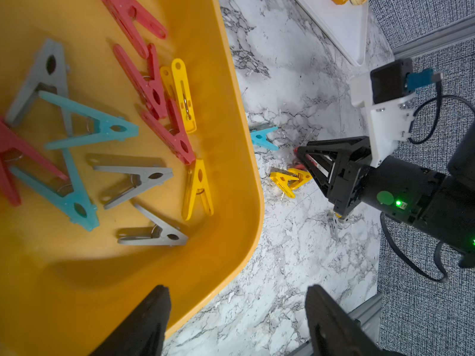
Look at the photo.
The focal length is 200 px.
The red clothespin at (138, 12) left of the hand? Yes.
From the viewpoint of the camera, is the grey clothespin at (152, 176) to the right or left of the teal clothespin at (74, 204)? Right.
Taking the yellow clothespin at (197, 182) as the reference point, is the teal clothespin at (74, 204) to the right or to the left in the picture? Left.
